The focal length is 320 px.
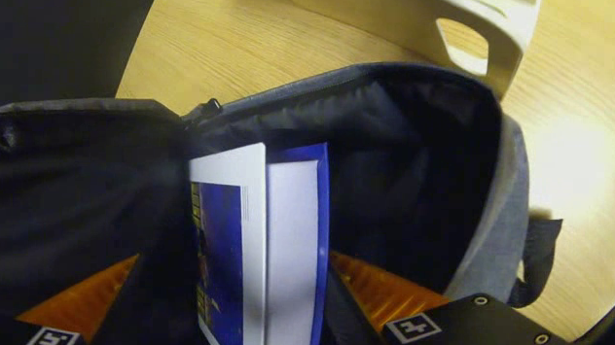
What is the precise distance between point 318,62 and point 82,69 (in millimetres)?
393

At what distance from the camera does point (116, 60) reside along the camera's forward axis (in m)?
0.42

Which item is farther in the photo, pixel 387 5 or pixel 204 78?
pixel 204 78

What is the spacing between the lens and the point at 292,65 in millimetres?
276

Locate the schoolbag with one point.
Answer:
(30, 201)

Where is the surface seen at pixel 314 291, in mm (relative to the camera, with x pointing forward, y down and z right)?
(110, 50, 5)

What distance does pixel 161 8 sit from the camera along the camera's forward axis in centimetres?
39.1

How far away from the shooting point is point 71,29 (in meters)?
0.31

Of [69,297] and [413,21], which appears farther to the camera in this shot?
[413,21]

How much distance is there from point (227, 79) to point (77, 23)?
0.898ft

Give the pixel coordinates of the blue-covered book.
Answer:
(265, 270)

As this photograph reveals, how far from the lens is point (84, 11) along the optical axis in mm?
307

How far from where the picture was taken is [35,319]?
2.48 inches

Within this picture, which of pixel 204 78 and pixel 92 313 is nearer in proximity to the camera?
pixel 92 313

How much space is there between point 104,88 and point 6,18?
9.50 inches

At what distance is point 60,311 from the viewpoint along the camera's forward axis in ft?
0.24

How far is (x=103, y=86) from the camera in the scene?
0.43 metres

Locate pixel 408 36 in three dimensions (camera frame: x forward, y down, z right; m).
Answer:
(0.178, -0.094, 0.072)

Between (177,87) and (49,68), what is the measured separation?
0.731ft
